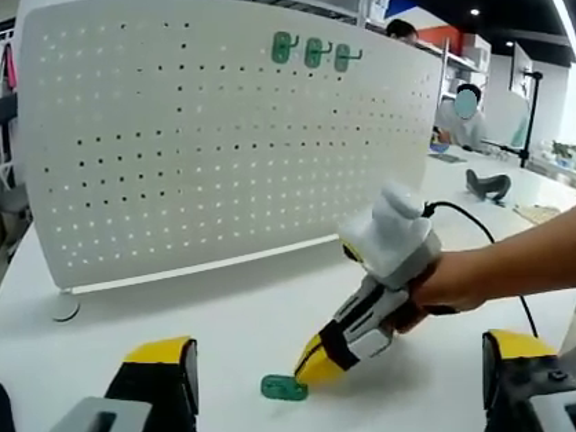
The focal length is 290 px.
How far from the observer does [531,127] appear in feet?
4.970

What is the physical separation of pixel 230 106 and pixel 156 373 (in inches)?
12.89

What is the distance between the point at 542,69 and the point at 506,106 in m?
3.978

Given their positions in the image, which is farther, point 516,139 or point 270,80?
point 516,139

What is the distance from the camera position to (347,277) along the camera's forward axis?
42.6cm

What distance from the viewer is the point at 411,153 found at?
1.788 ft

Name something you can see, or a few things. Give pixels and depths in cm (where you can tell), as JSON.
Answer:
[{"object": "white pegboard", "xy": [233, 128], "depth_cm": 36.1}, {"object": "white table", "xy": [233, 307], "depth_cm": 35.6}, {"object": "small green hook", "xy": [283, 388], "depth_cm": 24.0}, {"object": "black cable", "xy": [466, 213]}]

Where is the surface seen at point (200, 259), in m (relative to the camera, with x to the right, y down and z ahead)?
(-0.130, 0.064, 0.415)

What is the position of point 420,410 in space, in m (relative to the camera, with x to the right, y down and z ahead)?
(0.120, 0.193, 0.215)

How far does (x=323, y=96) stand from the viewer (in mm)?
402

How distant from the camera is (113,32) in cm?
23.6

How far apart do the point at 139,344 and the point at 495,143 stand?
2.189m

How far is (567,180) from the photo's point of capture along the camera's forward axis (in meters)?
1.797

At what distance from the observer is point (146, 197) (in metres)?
0.341

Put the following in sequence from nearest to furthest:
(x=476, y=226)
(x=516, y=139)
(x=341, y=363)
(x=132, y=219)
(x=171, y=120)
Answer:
(x=341, y=363)
(x=171, y=120)
(x=132, y=219)
(x=476, y=226)
(x=516, y=139)

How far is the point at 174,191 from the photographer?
0.357 metres

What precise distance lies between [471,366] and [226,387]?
0.887 feet

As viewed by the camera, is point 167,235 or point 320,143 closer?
point 167,235
